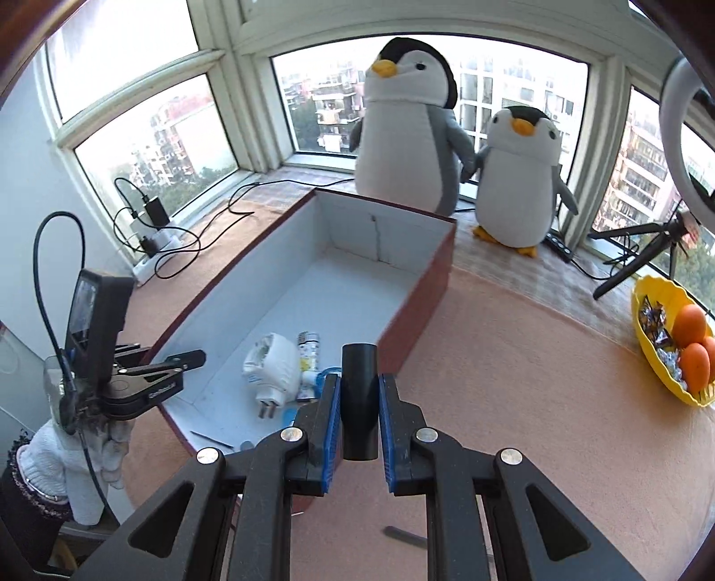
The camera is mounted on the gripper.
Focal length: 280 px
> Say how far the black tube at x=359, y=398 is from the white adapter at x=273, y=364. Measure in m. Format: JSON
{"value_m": 0.152}
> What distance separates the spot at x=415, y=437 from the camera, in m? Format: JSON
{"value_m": 0.075}
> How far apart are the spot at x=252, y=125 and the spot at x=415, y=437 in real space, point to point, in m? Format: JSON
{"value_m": 0.726}
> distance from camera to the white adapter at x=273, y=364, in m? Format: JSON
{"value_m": 0.238}
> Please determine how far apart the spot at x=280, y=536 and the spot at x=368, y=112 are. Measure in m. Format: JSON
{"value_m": 0.447}
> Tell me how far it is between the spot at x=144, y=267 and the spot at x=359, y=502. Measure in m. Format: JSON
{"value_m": 0.553}
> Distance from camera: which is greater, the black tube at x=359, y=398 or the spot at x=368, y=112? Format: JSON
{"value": "spot at x=368, y=112"}
